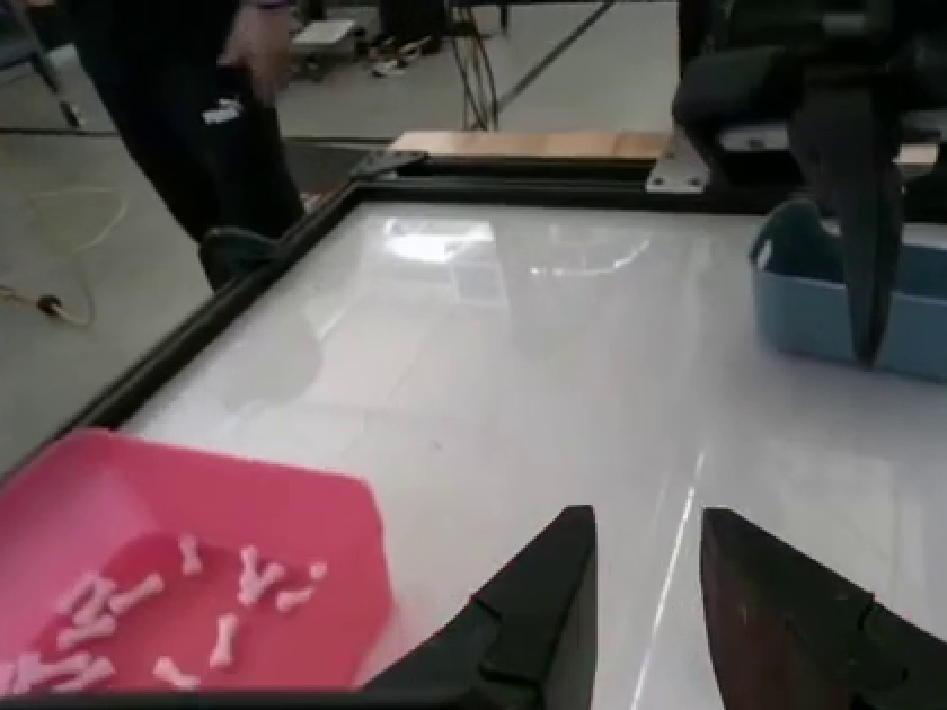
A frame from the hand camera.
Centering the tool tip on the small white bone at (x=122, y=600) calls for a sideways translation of 235 millimeters left.
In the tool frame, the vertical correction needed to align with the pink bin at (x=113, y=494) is 113 millimeters down.
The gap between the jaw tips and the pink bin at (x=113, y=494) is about 368 millimeters.
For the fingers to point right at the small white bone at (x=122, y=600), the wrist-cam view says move down.
